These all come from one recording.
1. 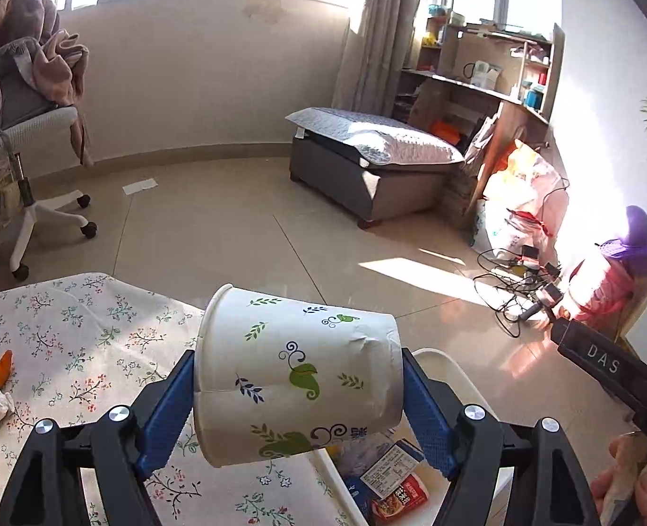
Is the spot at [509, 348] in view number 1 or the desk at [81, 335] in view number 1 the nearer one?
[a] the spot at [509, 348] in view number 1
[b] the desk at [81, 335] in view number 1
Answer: b
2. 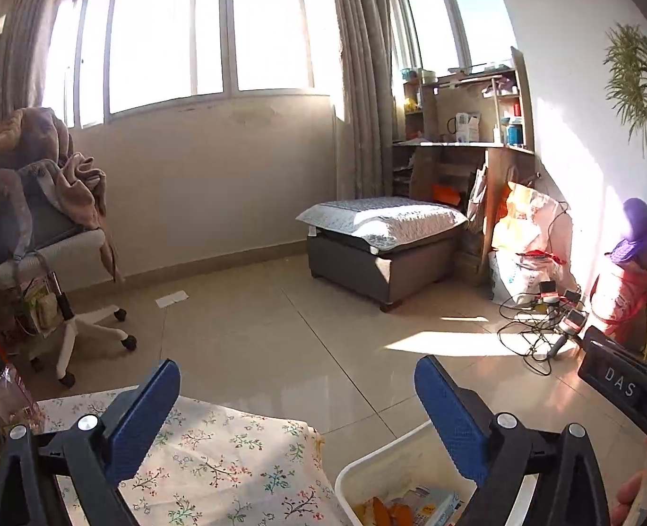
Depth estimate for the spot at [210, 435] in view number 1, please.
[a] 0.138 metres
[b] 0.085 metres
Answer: b
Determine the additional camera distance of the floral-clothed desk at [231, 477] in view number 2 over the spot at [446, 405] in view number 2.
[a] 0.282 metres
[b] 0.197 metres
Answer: b
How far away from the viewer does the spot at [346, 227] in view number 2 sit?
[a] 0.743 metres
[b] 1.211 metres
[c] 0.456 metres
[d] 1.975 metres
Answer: b
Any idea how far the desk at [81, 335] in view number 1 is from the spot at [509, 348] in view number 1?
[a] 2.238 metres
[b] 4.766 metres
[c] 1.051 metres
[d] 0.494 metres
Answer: c
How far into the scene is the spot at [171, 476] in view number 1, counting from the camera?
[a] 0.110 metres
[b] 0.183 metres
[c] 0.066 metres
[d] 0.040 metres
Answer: b
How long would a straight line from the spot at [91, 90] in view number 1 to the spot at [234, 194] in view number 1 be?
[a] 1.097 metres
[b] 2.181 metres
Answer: a
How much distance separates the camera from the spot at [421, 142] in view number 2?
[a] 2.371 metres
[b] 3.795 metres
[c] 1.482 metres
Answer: c
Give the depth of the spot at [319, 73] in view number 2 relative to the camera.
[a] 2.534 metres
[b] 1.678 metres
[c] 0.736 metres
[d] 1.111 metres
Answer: b
